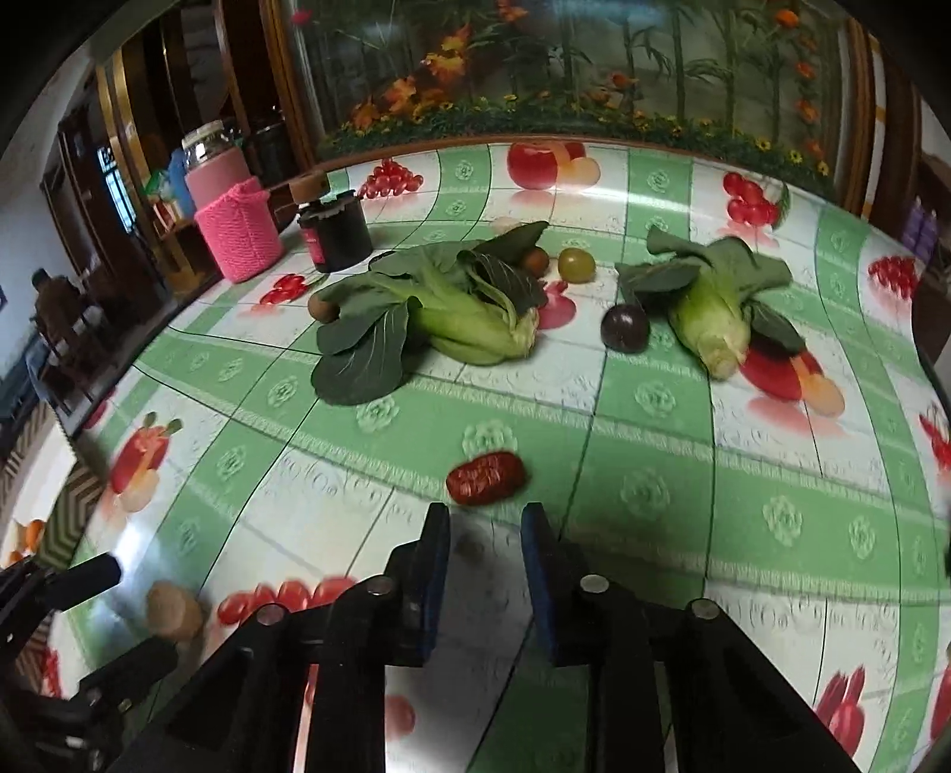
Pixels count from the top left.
est. length of the red jujube (mm) = 30
measured depth of the red jujube (mm) = 129
the red jujube at [487, 478] → the dark plum at [625, 326] length (mm) = 109
the green fruit camera distance (mm) = 217
the red jujube breadth (mm) = 18
the dark plum distance to camera (mm) = 172
